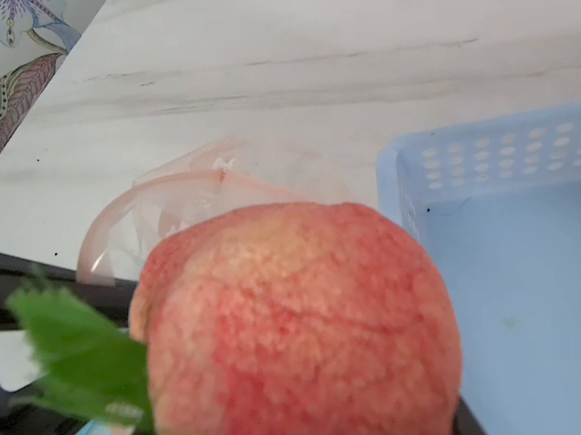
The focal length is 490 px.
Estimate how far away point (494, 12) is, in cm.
38.5
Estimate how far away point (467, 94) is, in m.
0.363
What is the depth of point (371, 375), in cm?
7.1
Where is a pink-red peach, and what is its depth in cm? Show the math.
Pixel: (300, 374)
Opposite edges: (157, 431), (462, 356)
Apparent span = √((462 − 157)² + (431 − 356)²) = 314 px
True span ≈ 4.8 cm
Distance from the camera = focal length × true span ÷ apparent span = 490 × 4.8 ÷ 314 = 7.5 cm
